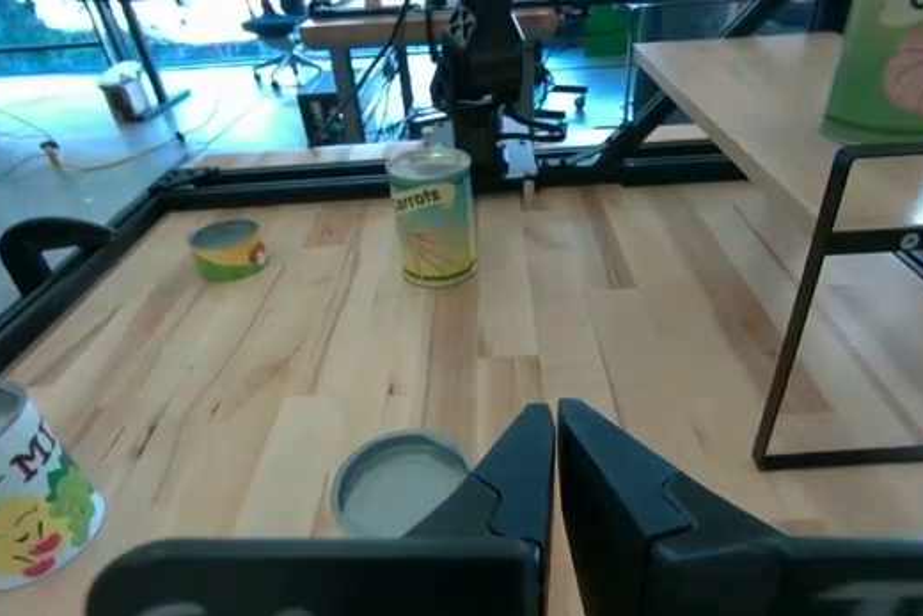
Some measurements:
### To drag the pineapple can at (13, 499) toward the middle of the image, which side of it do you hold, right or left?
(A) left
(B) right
B

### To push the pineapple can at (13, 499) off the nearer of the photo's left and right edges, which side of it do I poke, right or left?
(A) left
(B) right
B

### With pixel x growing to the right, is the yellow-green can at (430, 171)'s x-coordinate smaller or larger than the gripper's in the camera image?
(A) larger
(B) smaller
B

